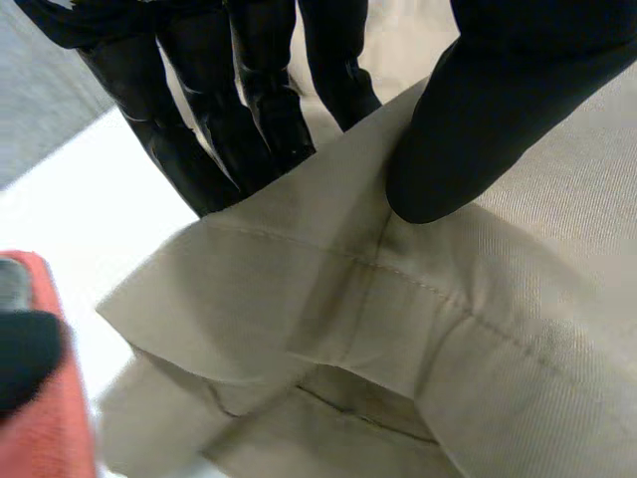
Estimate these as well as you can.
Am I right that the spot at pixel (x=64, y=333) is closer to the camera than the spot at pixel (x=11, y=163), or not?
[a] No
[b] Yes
b
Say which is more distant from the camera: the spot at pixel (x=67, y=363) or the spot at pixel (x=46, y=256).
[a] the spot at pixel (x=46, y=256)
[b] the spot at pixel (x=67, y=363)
a
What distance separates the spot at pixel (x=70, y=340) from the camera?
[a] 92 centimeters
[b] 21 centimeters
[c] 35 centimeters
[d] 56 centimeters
b
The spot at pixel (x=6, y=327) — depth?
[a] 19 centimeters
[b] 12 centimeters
a
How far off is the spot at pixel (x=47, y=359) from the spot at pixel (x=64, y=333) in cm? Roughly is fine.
2 centimeters
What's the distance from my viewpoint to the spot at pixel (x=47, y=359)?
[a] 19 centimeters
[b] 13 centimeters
a
